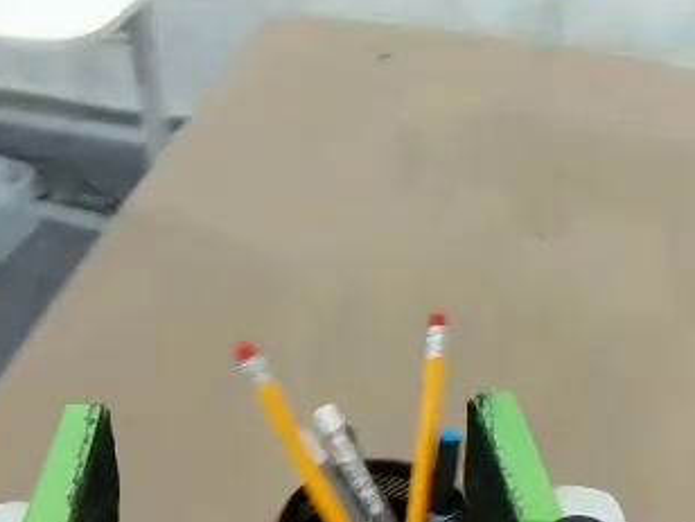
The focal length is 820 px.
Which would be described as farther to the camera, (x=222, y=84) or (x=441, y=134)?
(x=222, y=84)

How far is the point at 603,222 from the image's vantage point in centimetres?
57.5

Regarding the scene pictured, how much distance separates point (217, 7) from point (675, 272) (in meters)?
1.513

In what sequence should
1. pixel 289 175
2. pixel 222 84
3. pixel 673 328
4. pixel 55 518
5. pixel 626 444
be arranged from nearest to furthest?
pixel 55 518 → pixel 626 444 → pixel 673 328 → pixel 289 175 → pixel 222 84

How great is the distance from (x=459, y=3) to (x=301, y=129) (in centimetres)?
114.5

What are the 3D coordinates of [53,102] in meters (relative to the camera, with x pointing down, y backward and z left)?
(-0.447, -2.194, 0.836)

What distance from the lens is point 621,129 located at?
0.662 meters

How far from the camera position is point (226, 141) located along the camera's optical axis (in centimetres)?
64.9

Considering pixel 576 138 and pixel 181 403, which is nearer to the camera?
pixel 181 403

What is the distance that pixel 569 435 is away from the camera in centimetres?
44.3

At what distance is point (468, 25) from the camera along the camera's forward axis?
1.705m

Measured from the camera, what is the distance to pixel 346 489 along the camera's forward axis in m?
0.309

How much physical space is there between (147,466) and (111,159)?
180.4 centimetres

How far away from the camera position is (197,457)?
0.430 metres

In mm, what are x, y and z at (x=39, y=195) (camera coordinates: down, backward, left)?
(-161, -1962, 777)

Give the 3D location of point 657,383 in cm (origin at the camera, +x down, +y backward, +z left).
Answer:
(7.5, -46.8, -18.8)

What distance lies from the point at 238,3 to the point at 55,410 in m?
1.519

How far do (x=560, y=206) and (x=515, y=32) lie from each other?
3.929ft

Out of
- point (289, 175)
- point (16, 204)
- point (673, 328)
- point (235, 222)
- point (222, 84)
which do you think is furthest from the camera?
point (16, 204)

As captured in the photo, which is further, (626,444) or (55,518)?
(626,444)

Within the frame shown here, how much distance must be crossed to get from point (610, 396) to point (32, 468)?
13.05 inches

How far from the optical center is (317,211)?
58.2cm

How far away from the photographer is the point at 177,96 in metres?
2.014
